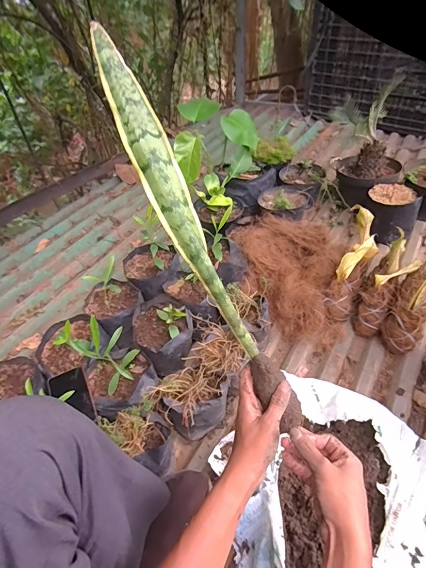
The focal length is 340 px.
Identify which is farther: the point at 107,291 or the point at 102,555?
the point at 107,291

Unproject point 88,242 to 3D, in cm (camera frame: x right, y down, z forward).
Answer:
(-46.8, -15.4, 128.1)

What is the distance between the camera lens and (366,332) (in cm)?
88.3

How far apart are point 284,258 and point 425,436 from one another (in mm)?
546

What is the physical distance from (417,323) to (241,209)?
624 millimetres

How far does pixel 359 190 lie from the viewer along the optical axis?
3.863 feet

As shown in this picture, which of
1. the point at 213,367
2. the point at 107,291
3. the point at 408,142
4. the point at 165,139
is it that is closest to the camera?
the point at 165,139

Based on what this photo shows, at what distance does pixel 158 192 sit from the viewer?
417mm

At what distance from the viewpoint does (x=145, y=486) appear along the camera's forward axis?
17.70 inches

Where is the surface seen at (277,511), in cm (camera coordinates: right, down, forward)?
(11.3, 39.7, 59.5)

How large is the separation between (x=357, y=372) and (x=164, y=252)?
606 mm

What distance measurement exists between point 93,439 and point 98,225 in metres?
1.137

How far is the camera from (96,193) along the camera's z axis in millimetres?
1546

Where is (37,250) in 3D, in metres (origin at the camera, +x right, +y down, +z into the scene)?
(-0.651, -0.123, 1.262)

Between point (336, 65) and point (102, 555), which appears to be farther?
point (336, 65)

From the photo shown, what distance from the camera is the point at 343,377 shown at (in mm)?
819

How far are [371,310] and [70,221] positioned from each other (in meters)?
1.160

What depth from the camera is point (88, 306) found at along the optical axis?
0.874 m

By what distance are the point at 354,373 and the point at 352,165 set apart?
775 millimetres

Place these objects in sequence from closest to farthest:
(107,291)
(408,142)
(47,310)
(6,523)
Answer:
(6,523) < (107,291) < (47,310) < (408,142)

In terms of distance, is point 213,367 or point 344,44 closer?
point 213,367

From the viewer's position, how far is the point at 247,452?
0.410 meters

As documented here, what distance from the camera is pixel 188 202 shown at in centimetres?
43.6
